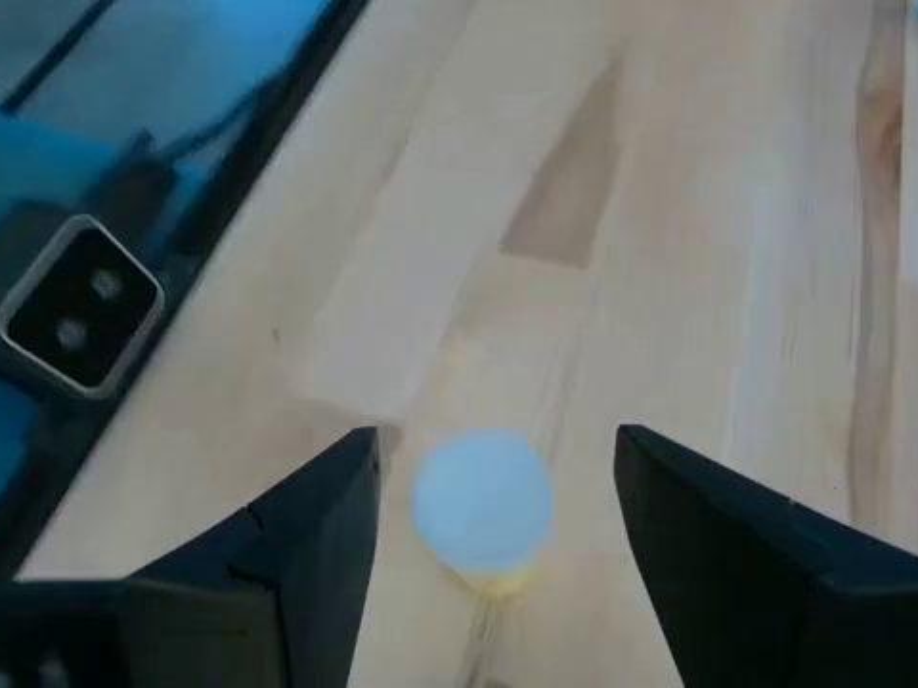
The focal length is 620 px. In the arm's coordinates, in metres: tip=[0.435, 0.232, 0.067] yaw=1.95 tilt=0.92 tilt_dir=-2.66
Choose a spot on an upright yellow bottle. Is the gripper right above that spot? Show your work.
Upright yellow bottle: pixel (482, 511)
Spot straight below the gripper: (511, 467)
Offset right in the picture ≈ -0.006 m
Offset up in the picture ≈ -0.009 m
Picture right, in the arm's axes = (cos(yaw), sin(yaw)) = (cos(1.95), sin(1.95)) = (-0.370, 0.929)
Picture up, in the arm's axes = (-sin(yaw), cos(yaw)) = (-0.929, -0.370)
Move = offset right · picture right + offset up · picture up = -0.006 · (-0.370, 0.929) + (-0.009) · (-0.929, -0.370) = (0.011, -0.002) m
Target = tip + move = (0.435, 0.232) + (0.011, -0.002) = (0.446, 0.230) m
Distance to move = √(0.011² + (-0.002)²) = 0.011 m
Lined up (within 0.02 m)? 0.011 < 0.02, so yes
